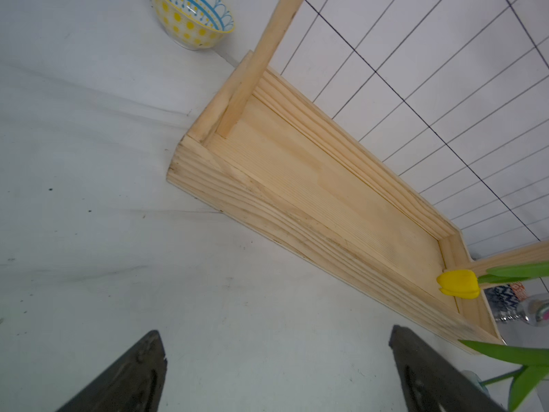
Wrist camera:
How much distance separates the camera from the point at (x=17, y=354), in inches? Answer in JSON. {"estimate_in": 5}
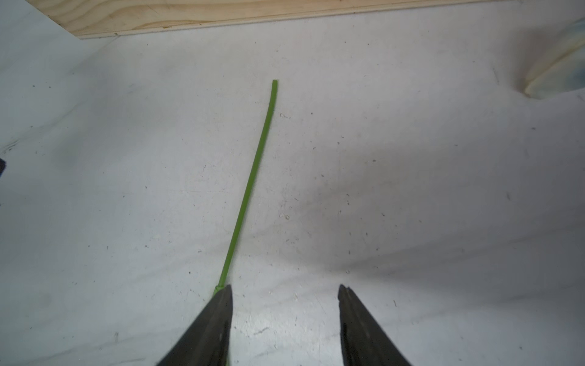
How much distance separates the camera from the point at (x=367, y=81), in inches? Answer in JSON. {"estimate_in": 7}
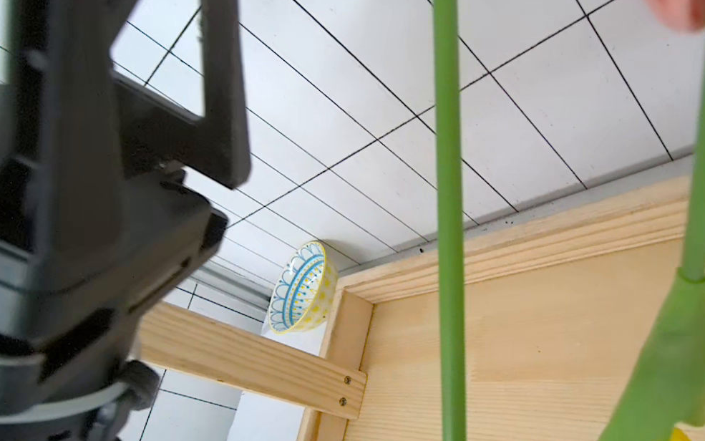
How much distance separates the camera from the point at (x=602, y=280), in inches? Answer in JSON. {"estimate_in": 13}
